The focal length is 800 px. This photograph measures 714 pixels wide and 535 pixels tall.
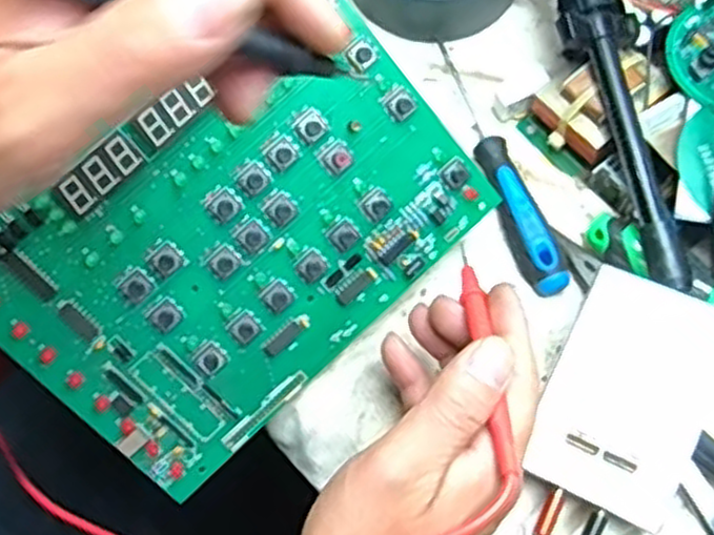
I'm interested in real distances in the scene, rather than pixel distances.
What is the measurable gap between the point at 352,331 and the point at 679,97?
20.7 cm

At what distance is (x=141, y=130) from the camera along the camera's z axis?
347 millimetres

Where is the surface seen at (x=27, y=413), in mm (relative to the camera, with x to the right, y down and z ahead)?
(-236, 105, 574)

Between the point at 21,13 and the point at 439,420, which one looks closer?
the point at 21,13

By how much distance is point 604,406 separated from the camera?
0.360m

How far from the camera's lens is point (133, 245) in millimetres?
360

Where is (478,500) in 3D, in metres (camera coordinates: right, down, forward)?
(0.044, 0.084, 0.286)

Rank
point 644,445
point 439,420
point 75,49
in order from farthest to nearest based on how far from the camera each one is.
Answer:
point 644,445 > point 439,420 > point 75,49

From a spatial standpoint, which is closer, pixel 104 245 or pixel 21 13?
pixel 21 13

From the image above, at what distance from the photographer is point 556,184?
17.01 inches

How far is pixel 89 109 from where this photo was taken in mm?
186

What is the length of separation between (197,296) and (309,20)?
184 millimetres

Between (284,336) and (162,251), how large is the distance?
0.232 feet

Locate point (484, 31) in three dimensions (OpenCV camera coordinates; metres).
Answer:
(0.077, -0.142, 0.479)

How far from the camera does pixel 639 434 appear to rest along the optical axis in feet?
1.159

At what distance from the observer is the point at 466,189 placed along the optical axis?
0.396 metres

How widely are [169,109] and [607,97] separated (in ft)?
0.723

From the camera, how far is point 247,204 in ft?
1.208

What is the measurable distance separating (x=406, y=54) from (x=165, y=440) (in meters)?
0.256

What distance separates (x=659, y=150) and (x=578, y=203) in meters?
0.049

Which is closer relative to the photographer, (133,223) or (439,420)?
(439,420)

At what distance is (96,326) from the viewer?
36.2 centimetres

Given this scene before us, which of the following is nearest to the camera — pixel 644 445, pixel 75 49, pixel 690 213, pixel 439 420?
pixel 75 49
